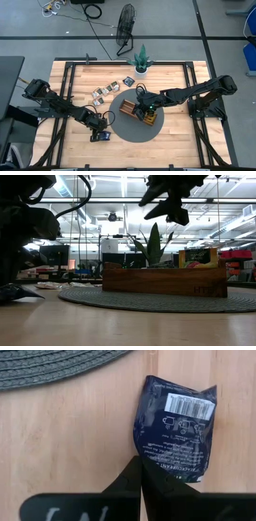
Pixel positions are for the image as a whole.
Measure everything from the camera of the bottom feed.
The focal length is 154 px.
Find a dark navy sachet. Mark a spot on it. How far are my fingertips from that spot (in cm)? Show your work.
Where the fingertips would meet: pixel (141, 463), depth ≈ 11.0 cm
Dark navy sachet: pixel (175, 428), depth ≈ 10.0 cm
Forward = object depth − fingertip depth = 10.0 − 11.0 = -1.0 cm
Right of the fingertips ≈ 2.2 cm
Down from the fingertips ≈ -2.5 cm
Distance = √(forward² + right² + down²) = √((-1.0)² + 2.2² + (-2.5)²) = 3.5 cm
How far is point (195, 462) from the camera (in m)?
0.11
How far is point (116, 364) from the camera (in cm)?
10.3
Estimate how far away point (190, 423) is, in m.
0.10
